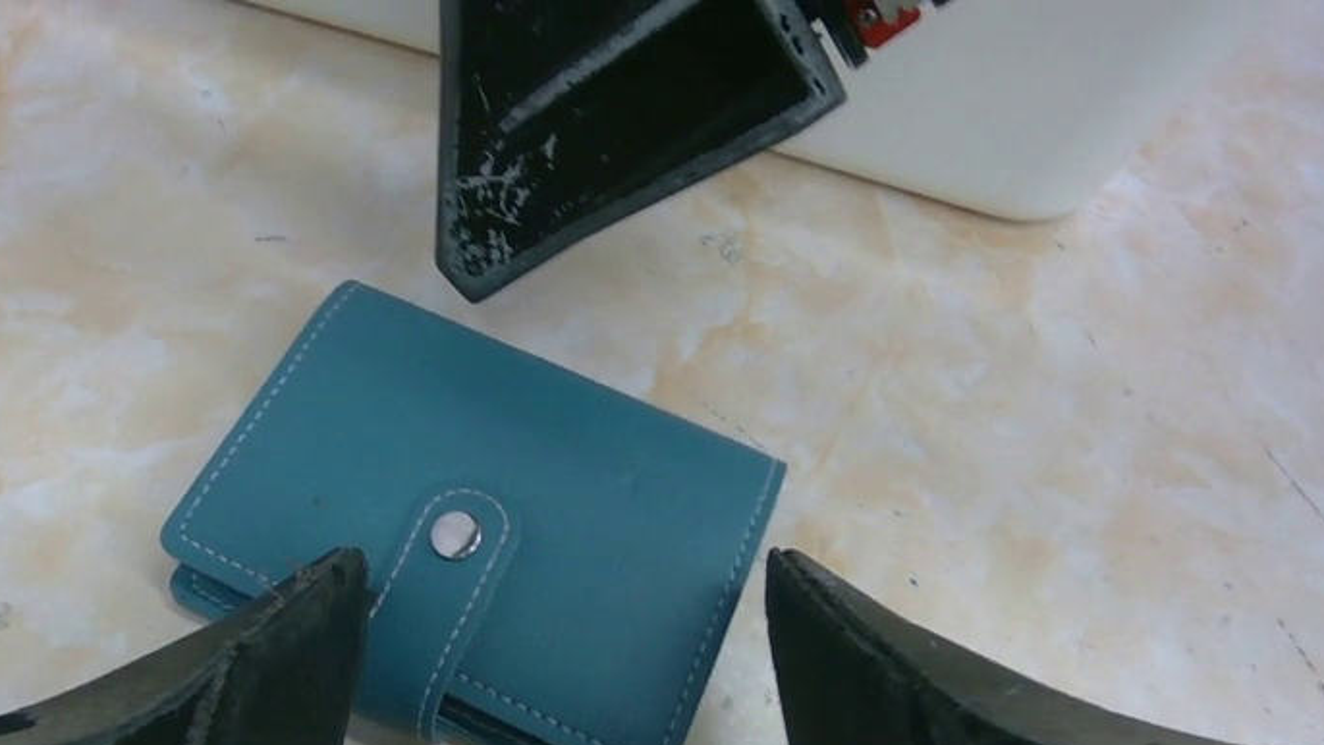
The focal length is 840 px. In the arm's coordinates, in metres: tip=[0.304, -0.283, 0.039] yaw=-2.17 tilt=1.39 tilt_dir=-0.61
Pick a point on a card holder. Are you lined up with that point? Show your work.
Card holder: at (551, 512)
Where the gripper would land if lowered vertically: (559, 585)
Offset right in the image ≈ -0.002 m
Offset up in the image ≈ 0.015 m
Image right, in the arm's axes = (cos(yaw), sin(yaw)) = (cos(-2.17), sin(-2.17)) = (-0.564, -0.826)
Image up, in the arm's axes = (-sin(yaw), cos(yaw)) = (0.826, -0.564)
Move = offset right × image right + offset up × image up = -0.002 × (-0.564, -0.826) + 0.015 × (0.826, -0.564) = (0.014, -0.007) m
Goal = tip + move = (0.304, -0.283) + (0.014, -0.007) = (0.318, -0.290) m
Distance to move = √(0.014² + (-0.007)²) = 0.016 m
Lined up (within 0.02 m)? 0.016 < 0.02, so yes
